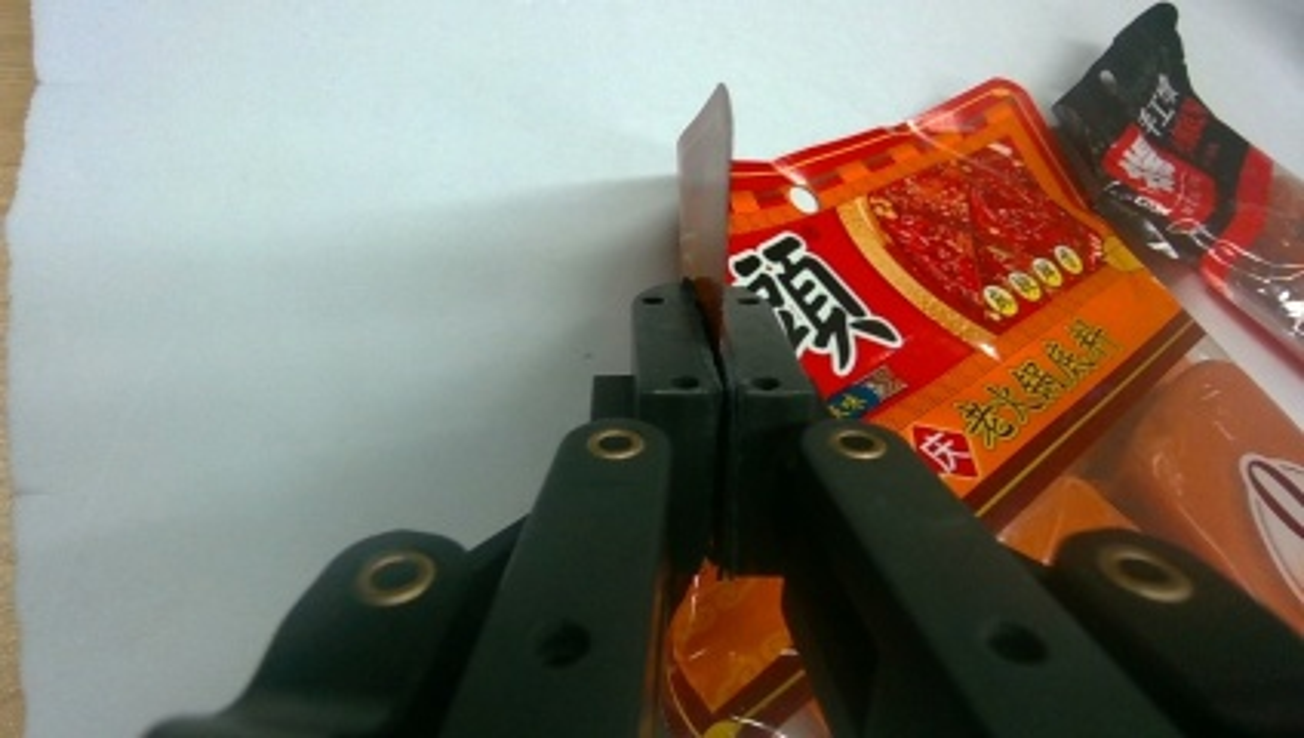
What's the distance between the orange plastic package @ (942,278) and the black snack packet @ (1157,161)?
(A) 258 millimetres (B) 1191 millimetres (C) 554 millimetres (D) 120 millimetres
(D) 120 millimetres
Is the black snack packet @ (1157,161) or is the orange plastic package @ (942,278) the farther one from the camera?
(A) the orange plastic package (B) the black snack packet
(B) the black snack packet
